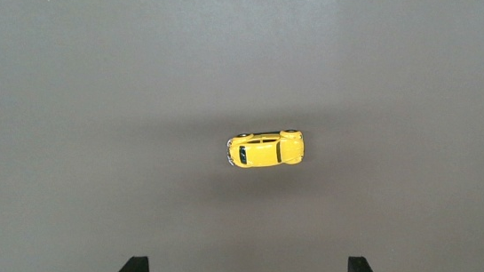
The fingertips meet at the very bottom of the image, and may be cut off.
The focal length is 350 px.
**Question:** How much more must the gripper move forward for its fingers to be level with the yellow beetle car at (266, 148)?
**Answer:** 0.307 meters

